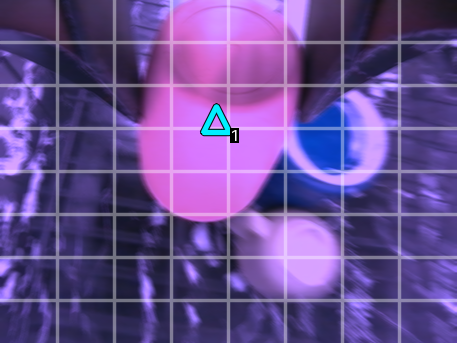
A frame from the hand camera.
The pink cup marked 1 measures 6 cm across.
